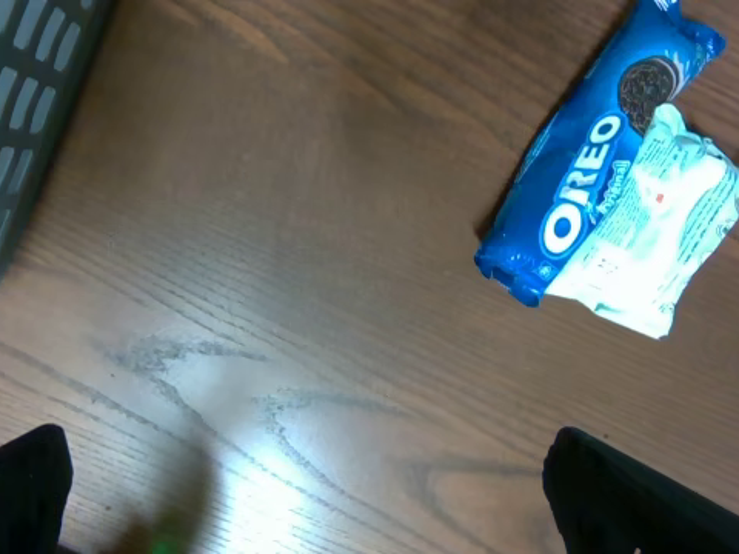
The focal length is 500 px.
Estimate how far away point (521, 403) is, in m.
0.345
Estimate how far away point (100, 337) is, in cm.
33.9
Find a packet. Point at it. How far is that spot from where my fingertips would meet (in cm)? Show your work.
Where the fingertips would meet: at (298, 455), depth ≈ 9.5 cm
Packet: at (571, 176), depth ≈ 28.9 cm
Ahead = object depth - fingertip depth = 28.9 - 9.5 = 19.4 cm
Right of the fingertips ≈ 15.7 cm
Down from the fingertips ≈ -9.3 cm
Distance = √(ahead² + right² + down²) = √(19.4² + 15.7² + (-9.3)²) = 26.6 cm
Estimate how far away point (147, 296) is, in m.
0.335
